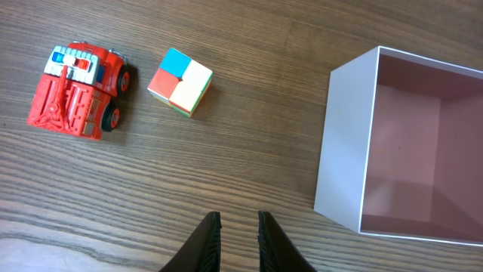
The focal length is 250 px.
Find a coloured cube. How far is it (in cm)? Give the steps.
Position in the image: (178, 85)
Endpoints: (157, 68), (202, 95)
Apparent span = sqrt((202 - 157)^2 + (95 - 68)^2) = 52 px
Physical span: about 5.1 cm
Distance = focal length * physical span / apparent span = 250 * 5.1 / 52 = 24.5 cm
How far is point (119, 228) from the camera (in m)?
0.28
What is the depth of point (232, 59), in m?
0.31
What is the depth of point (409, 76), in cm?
30.5
